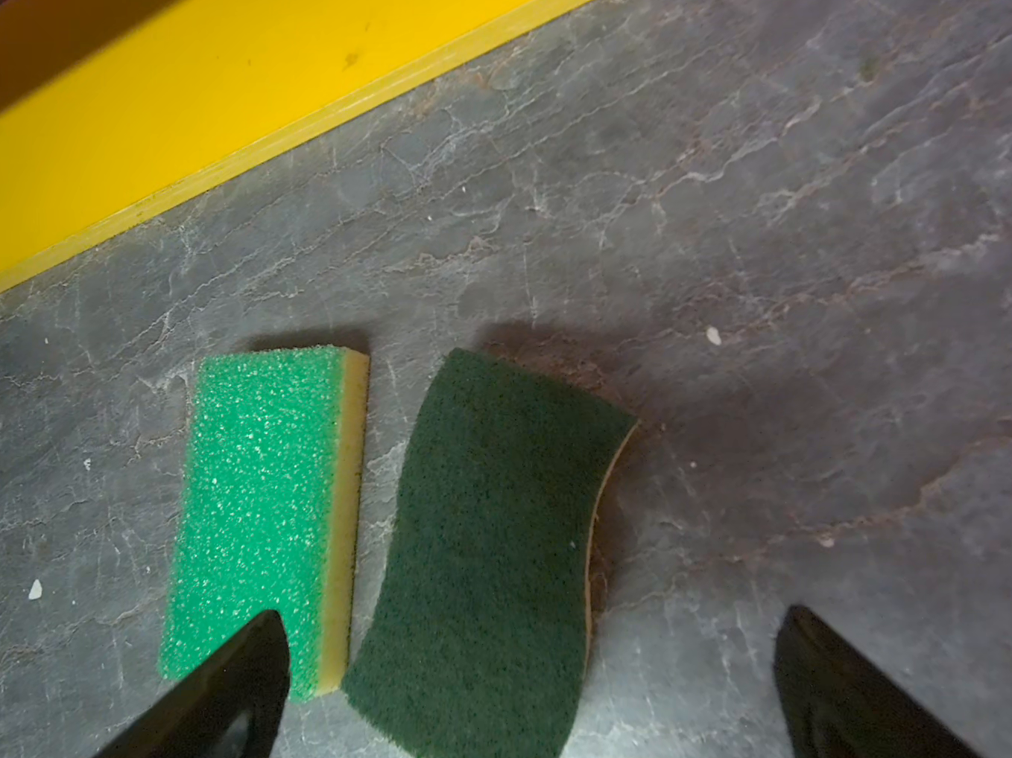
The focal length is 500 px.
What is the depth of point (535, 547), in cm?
14.7
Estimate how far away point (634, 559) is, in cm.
16.1
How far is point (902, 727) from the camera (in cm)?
6.5
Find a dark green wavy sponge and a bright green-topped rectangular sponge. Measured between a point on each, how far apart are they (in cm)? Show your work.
Dark green wavy sponge: at (466, 674), depth ≈ 14.5 cm
Bright green-topped rectangular sponge: at (276, 426), depth ≈ 19.0 cm
Offset in the image plane ≈ 9.8 cm
Depth offset = 19.0 - 14.5 = 4.5 cm
Straight-line distance = √(offset in the image plane² + depth offset²) = √(9.8² + 4.5²) = 10.8 cm
